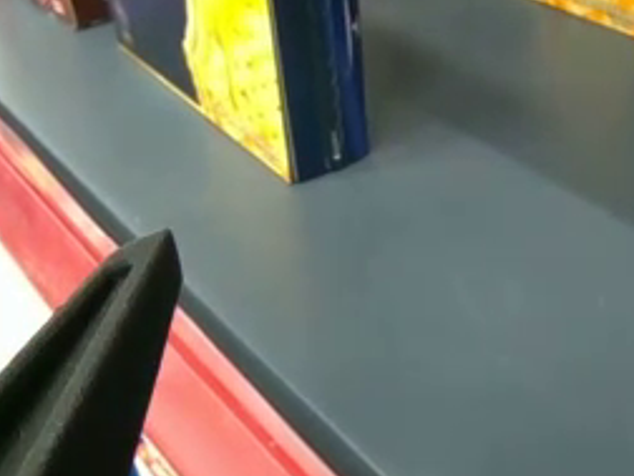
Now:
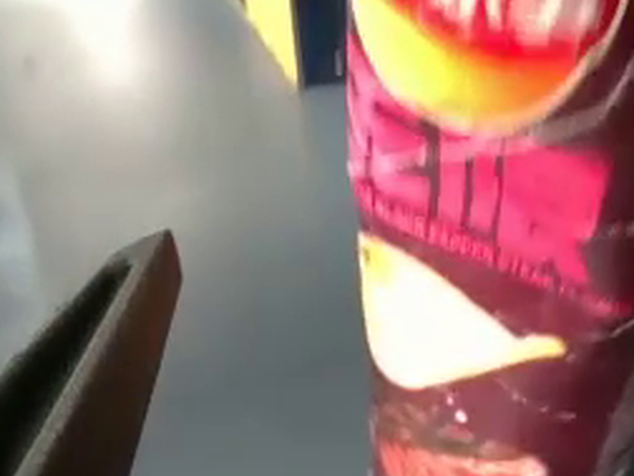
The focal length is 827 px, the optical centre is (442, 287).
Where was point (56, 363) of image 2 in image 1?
on the gripper
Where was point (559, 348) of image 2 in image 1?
out of view
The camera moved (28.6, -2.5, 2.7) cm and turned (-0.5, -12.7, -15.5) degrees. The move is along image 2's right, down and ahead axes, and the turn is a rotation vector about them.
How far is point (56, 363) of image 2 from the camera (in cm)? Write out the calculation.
Same point in image 1: it moves with the camera, so can't triangulate
Estimated depth ≈ 9.4 cm
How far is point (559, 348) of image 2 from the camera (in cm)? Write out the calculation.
Same point in image 1: out of view, so can't triangulate
Estimated depth ≈ 14.5 cm
